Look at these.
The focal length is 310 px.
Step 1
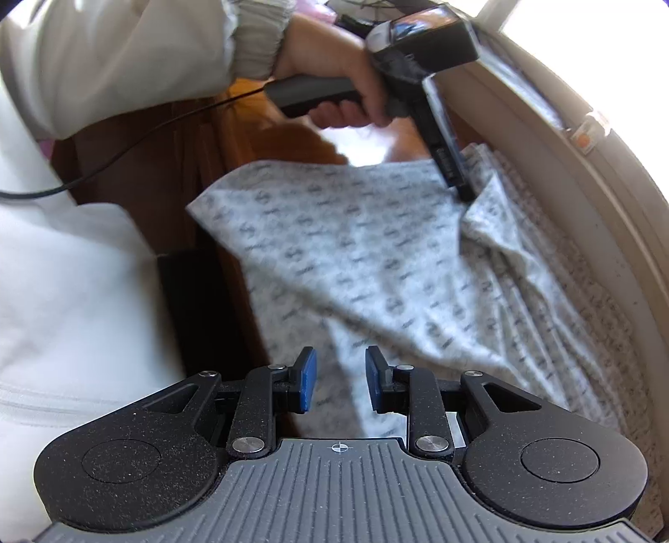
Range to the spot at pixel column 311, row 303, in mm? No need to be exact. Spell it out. one hundred ninety-one millimetres
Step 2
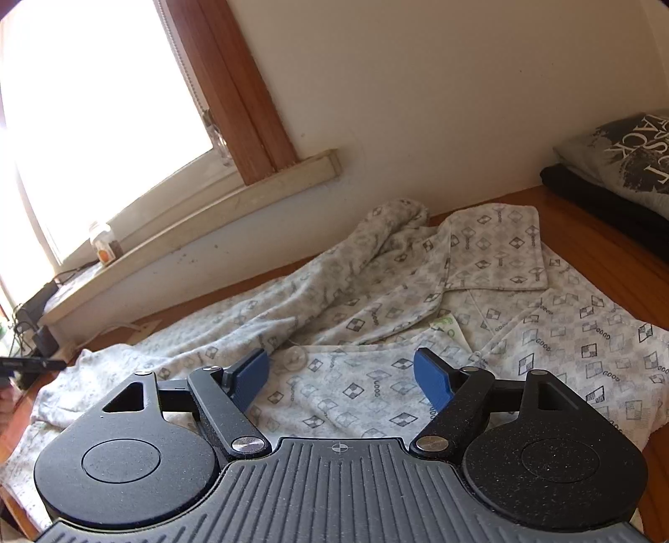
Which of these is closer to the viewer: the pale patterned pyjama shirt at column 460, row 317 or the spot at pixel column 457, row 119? the pale patterned pyjama shirt at column 460, row 317
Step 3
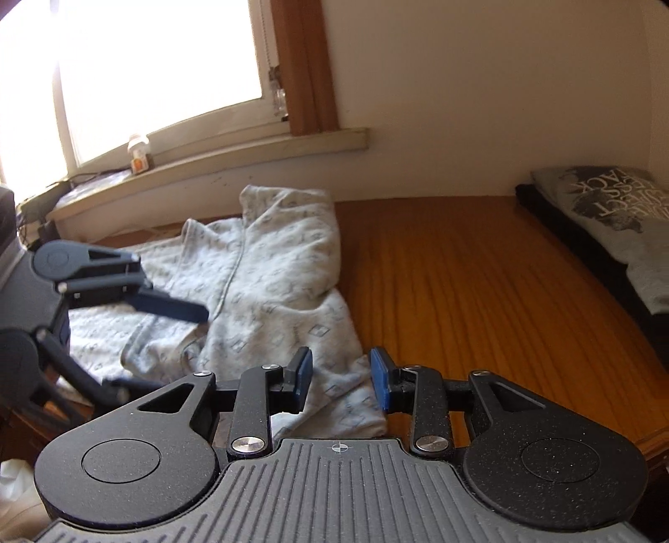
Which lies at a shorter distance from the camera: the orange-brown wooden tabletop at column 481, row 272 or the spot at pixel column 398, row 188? the orange-brown wooden tabletop at column 481, row 272
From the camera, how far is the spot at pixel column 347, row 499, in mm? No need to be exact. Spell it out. forty-three millimetres
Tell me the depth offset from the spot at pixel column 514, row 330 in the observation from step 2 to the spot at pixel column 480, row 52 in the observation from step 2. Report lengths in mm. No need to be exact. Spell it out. one hundred millimetres
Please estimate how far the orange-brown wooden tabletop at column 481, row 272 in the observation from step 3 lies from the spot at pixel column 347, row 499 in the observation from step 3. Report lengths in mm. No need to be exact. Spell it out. two hundred sixty-six millimetres
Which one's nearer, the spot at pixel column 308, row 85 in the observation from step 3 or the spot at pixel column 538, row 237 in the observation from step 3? the spot at pixel column 538, row 237 in the observation from step 3
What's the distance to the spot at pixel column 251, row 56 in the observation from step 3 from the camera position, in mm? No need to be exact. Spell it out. four hundred fifty-four millimetres
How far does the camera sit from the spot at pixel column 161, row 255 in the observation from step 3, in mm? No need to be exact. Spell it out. three hundred fifty-five millimetres
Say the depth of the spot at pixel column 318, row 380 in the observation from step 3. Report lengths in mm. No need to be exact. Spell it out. one hundred fifty-one millimetres
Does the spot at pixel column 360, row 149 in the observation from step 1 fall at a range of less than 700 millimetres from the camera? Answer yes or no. yes
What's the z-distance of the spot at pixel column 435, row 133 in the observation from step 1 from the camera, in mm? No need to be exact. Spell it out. two hundred thirty-four millimetres
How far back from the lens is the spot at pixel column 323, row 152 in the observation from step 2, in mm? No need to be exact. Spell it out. three hundred ten millimetres
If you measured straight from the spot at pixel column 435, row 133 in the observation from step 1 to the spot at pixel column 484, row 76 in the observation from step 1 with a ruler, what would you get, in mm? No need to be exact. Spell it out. two hundred ninety millimetres
